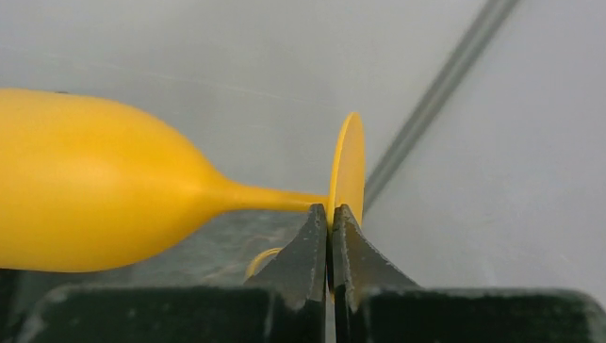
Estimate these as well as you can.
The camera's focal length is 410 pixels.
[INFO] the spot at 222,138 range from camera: 65.2 cm
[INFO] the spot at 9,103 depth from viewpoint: 17.1 cm
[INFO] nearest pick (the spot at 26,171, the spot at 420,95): The spot at 26,171
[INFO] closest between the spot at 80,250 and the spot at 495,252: The spot at 80,250
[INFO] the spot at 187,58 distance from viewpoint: 54.2 cm
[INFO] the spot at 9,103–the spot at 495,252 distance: 50.1 cm
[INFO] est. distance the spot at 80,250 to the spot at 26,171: 3.4 cm
